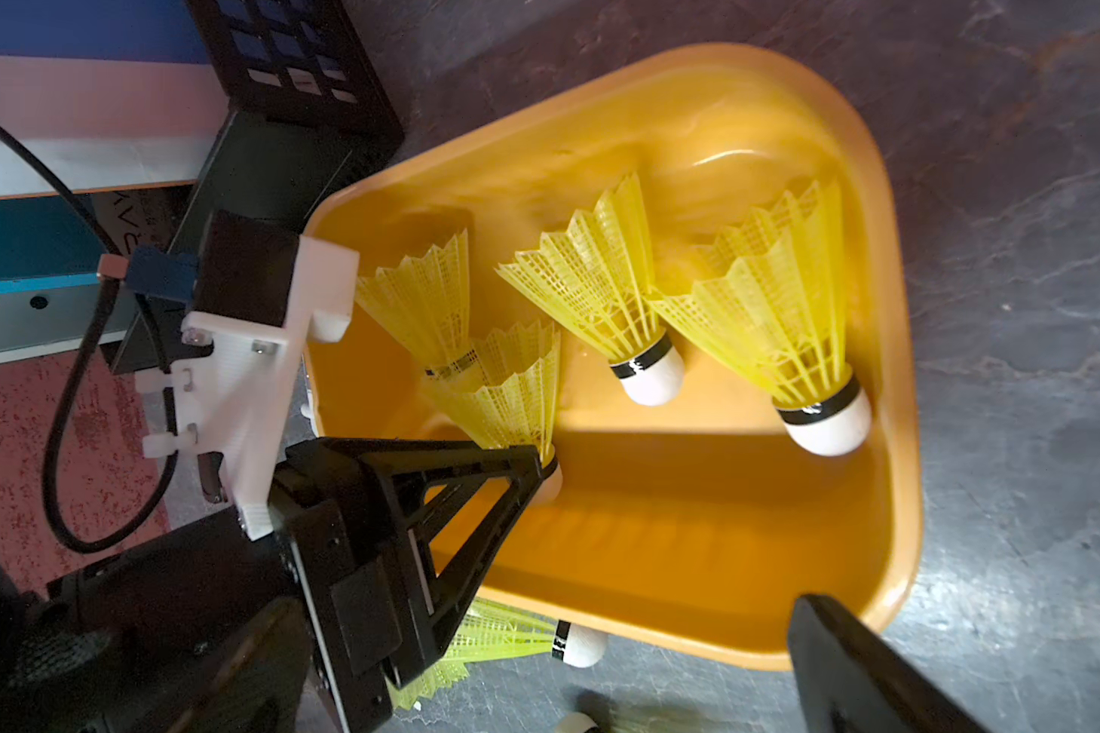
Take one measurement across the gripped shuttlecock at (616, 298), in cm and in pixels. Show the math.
True size ≈ 7.4 cm
Opposite edges: (568, 226), (678, 390)
Apparent size = √((678 - 568)² + (390 - 226)²) = 197 px
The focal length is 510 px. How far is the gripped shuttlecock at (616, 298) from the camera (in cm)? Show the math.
Depth = focal length × true size / apparent size = 510 × 7.4 / 197 = 19.2 cm
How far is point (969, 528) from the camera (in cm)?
16.9
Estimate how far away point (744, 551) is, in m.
0.189
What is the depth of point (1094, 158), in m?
0.139
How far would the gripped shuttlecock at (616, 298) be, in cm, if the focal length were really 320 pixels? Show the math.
Depth = focal length × true size / apparent size = 320 × 7.4 / 197 = 12.0 cm
